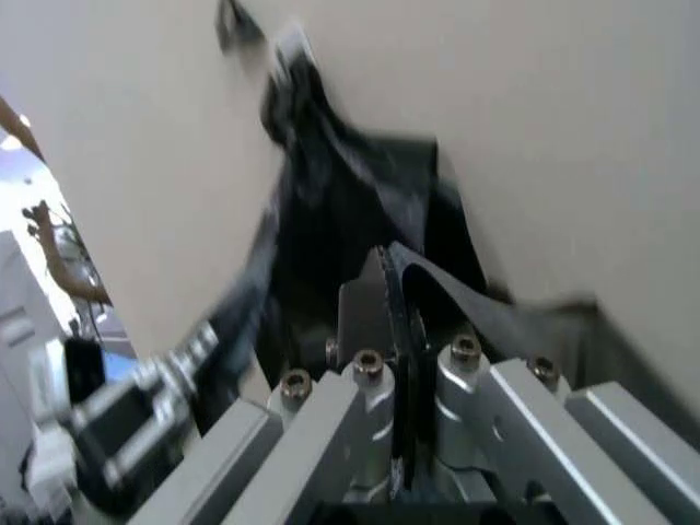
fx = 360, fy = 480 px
Which object has the greater depth, the point at x=218, y=158 or the point at x=117, y=149? Use a full sentence.
Of the pair the point at x=218, y=158 and the point at x=117, y=149, the one farther out is the point at x=117, y=149.
Which object has the greater depth, the point at x=56, y=257 or the point at x=325, y=94? Use a full sentence.
Of the pair the point at x=56, y=257 and the point at x=325, y=94, the one farther out is the point at x=56, y=257.
Which object has the greater depth, the point at x=632, y=208 or the point at x=275, y=186? Use a full sentence.
Of the pair the point at x=632, y=208 and the point at x=275, y=186, the one farther out is the point at x=275, y=186.
If you stretched a string from the point at x=117, y=149 straight to the point at x=526, y=152, how long would it be? Use a full sentence.
Measured point to point, the point at x=117, y=149 and the point at x=526, y=152 are 23.9in apart.
what depth is the point at x=526, y=152 at
Tell me briefly.
The point at x=526, y=152 sits 13.6in from the camera.
dist the point at x=325, y=94 to the point at x=218, y=158? Use a full sentence.
Going straight from the point at x=325, y=94 to the point at x=218, y=158 covers 7.3in.
